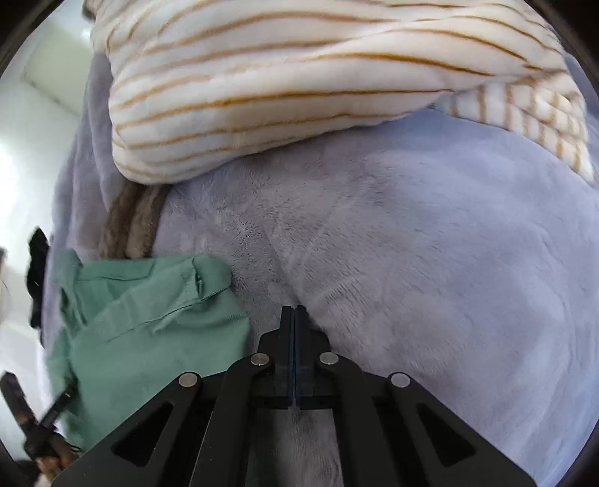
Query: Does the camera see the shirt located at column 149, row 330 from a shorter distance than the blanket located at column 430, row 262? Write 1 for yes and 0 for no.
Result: 0
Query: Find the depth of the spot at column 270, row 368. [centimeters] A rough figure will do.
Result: 7cm
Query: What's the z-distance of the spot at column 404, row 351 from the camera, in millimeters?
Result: 85mm
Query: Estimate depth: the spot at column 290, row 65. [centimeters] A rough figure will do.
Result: 9cm
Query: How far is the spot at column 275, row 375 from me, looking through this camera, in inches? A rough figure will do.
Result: 3in
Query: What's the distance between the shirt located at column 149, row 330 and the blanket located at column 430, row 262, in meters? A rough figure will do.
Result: 0.17m
